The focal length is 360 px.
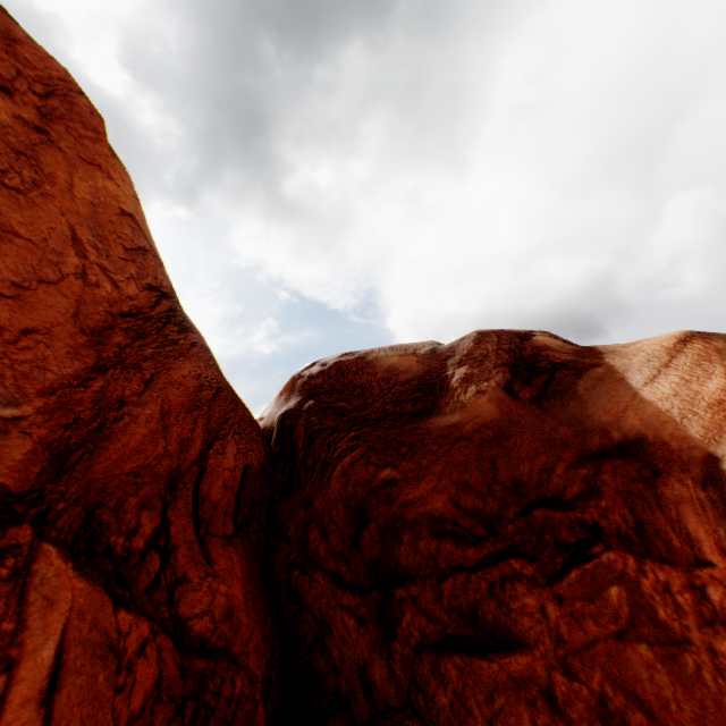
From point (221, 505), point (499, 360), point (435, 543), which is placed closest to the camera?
point (435, 543)

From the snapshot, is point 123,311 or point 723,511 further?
point 123,311

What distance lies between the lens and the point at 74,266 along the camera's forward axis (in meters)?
7.41

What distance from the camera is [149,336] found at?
348 inches

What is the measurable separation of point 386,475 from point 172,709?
227 inches

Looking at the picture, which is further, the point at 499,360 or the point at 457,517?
the point at 499,360

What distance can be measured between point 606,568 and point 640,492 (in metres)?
1.75

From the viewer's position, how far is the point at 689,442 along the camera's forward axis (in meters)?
6.96

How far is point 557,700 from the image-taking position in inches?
235

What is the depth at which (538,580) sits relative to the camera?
6.65 metres

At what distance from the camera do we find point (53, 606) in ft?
14.0

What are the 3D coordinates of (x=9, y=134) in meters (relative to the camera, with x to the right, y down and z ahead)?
(-6.93, -4.48, 7.12)

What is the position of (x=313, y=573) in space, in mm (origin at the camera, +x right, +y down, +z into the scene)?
(-1254, 5349, 9227)

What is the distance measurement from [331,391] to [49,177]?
9.28 meters

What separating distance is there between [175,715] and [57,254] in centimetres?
833

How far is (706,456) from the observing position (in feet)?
21.9

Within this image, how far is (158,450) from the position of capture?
7.45 meters

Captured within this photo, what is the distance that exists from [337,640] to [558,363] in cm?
908

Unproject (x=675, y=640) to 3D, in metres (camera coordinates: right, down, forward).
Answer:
(4.76, 4.22, 5.52)

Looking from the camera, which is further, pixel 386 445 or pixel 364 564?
pixel 386 445

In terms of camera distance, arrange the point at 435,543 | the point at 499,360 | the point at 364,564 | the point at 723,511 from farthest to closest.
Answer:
the point at 499,360 → the point at 364,564 → the point at 435,543 → the point at 723,511

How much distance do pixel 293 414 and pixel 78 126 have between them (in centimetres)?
939

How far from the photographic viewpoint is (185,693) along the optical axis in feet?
19.4
